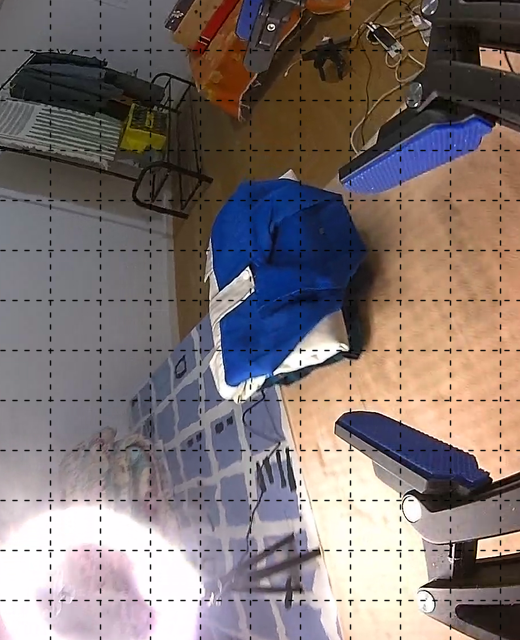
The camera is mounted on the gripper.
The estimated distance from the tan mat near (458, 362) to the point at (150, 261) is 2.07 meters.
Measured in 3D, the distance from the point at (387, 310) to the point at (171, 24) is 2.06 meters.
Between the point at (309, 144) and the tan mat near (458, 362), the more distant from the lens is the point at (309, 144).
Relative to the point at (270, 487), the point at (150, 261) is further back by 1.53 meters.
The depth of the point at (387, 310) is 0.47 meters.
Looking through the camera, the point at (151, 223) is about 2.31 meters away.
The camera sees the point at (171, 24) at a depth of 1.42 meters.
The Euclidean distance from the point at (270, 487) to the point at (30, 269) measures 1.73 meters.
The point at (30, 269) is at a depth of 1.61 meters.
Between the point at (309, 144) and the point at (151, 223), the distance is 1.48 meters.
